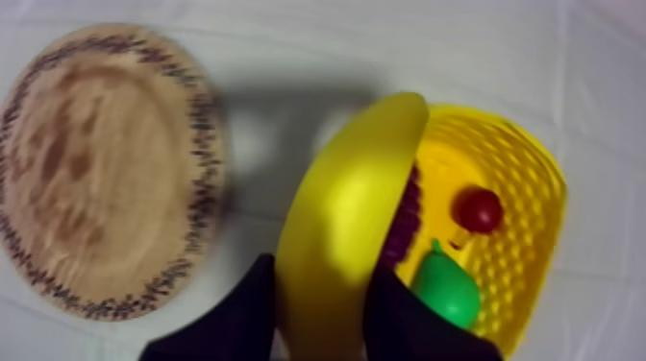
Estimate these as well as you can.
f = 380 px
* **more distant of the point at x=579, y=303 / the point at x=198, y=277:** point at x=579, y=303
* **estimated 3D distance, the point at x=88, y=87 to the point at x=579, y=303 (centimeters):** 62.9
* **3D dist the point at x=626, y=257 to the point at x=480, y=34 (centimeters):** 37.2
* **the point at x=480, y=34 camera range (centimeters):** 36.0
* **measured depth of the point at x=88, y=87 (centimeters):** 31.1
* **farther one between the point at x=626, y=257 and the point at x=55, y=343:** point at x=626, y=257
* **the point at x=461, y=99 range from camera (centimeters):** 36.0
